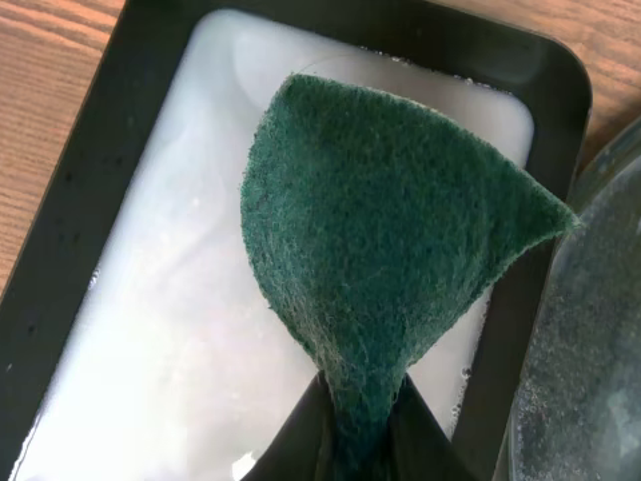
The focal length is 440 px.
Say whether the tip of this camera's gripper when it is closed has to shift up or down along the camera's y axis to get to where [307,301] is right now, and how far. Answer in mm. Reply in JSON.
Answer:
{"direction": "up", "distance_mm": 22}

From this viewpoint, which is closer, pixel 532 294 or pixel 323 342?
pixel 323 342

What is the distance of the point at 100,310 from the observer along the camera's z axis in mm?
199

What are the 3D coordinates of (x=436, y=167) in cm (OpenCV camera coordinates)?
(2.1, -1.3, 7.7)

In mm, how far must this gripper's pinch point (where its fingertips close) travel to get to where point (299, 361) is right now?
101

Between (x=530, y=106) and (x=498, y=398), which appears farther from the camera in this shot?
(x=530, y=106)

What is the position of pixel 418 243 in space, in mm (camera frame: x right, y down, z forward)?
(18, 1, 77)

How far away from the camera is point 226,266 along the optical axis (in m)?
0.20

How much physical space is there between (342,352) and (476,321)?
129 mm

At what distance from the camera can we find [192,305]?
198 millimetres

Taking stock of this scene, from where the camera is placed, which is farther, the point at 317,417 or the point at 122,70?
the point at 122,70

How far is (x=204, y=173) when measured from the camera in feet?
0.67

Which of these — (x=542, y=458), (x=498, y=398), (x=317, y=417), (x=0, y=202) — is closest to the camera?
(x=317, y=417)

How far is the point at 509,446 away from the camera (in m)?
0.18

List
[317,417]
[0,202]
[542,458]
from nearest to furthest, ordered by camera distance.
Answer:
1. [317,417]
2. [542,458]
3. [0,202]

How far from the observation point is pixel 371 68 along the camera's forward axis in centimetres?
20.7

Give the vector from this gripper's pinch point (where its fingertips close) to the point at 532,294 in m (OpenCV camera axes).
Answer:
(0.075, -0.013, 0.068)

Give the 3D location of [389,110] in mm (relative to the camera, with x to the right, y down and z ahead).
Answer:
(13, -24, 78)

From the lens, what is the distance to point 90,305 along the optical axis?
200 mm

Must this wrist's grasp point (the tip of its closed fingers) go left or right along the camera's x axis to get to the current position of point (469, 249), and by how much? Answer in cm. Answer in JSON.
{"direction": "right", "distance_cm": 1.9}

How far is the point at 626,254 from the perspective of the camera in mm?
190

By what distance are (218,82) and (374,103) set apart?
0.501 feet

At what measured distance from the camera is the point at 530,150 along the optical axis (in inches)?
7.71

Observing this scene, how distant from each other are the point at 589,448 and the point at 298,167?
18.9 centimetres

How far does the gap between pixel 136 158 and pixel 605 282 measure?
223 millimetres

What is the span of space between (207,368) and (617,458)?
18.5 cm

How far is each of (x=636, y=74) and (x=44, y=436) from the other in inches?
12.71
